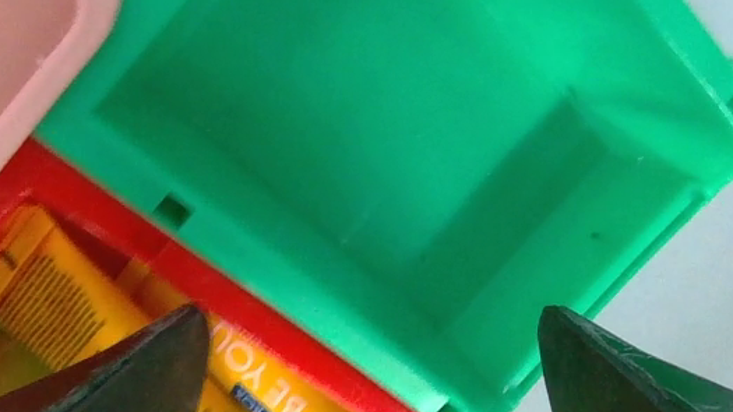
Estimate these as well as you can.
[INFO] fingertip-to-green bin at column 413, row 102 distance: 9.5 cm
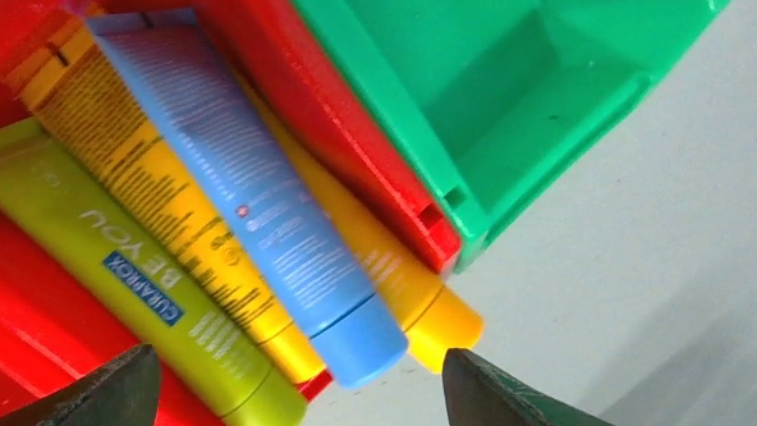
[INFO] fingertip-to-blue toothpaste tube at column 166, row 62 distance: 11.1 cm
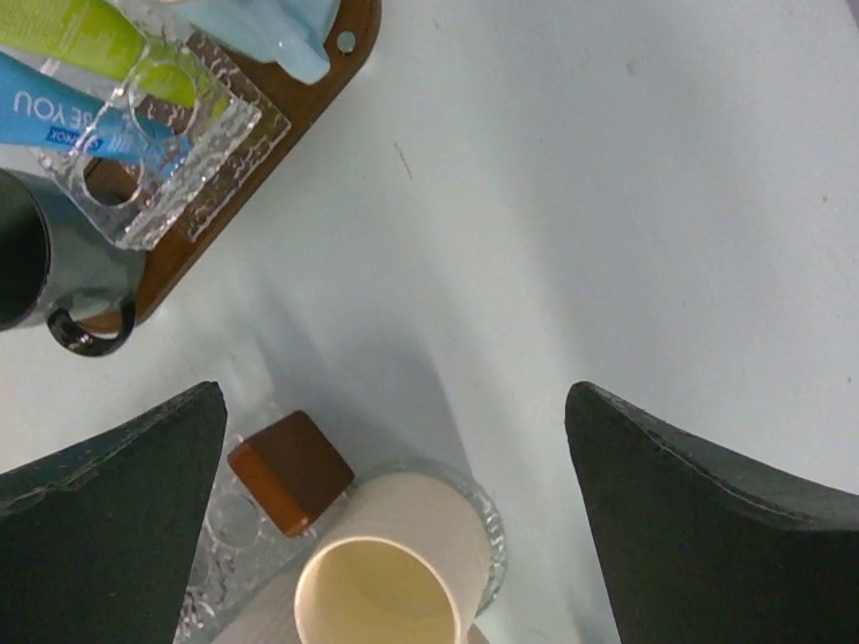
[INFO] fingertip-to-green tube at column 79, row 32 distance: 23.8 cm
